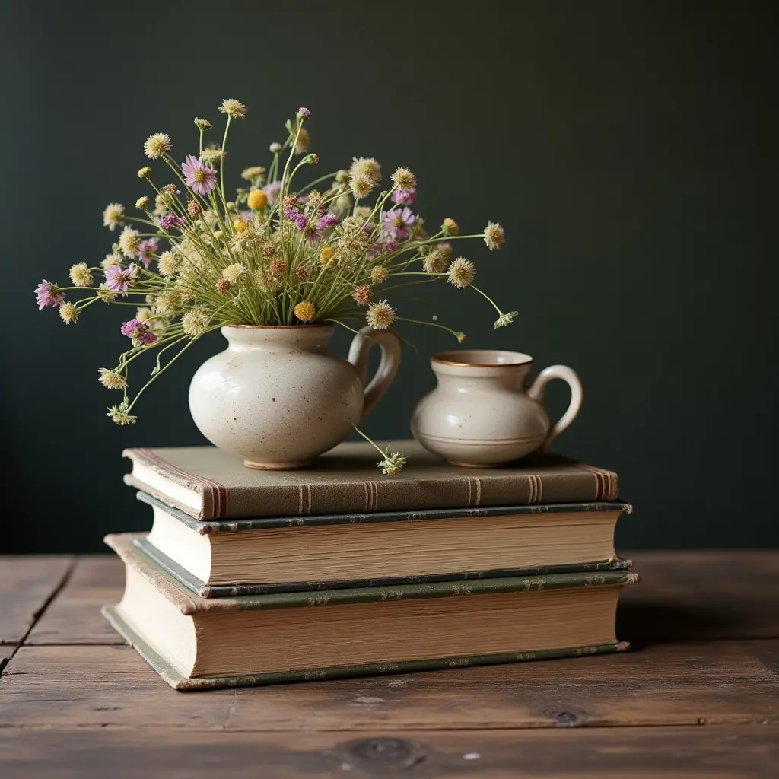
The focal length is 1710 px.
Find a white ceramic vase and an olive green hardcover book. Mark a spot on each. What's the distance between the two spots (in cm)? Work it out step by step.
White ceramic vase: at (287, 392), depth ≈ 82.9 cm
Olive green hardcover book: at (357, 623), depth ≈ 81.2 cm
Gap across the image ≈ 11.5 cm
Depth gap = 82.9 − 81.2 = 1.7 cm
Total distance = √(gap across the image² + depth gap²) = √(11.5² + 1.7²) = 11.6 cm
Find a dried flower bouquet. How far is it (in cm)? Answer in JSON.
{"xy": [258, 252], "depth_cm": 82.7}
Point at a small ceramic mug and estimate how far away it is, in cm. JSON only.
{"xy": [489, 408], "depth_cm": 85.5}
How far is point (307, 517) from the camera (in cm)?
79.7
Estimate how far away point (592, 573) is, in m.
0.85
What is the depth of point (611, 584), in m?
0.85
